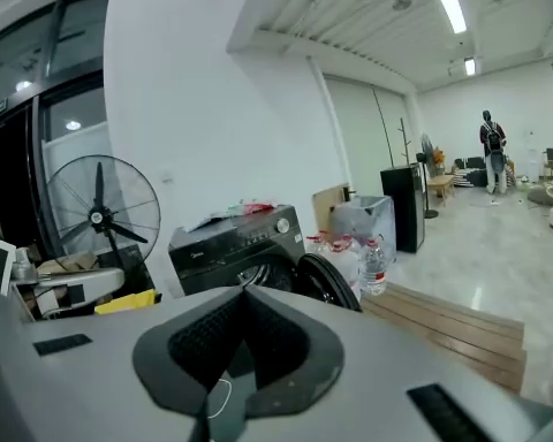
From the camera's viewpoint, is the machine at [233, 249] closer in than the surface at [248, 55]?
yep
What is the depth value of the surface at [168, 189]?
1.122 metres
how far between the machine at [233, 249] and the surface at [255, 265]
0.124 metres
